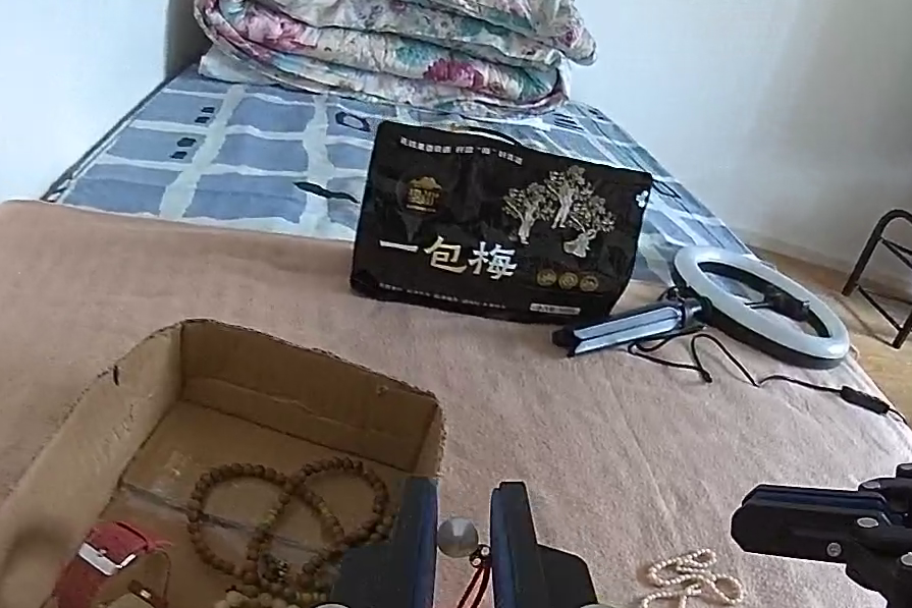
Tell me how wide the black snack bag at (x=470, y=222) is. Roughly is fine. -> 15 centimeters, roughly.
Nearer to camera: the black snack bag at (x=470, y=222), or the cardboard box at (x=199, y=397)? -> The cardboard box is nearer the lens.
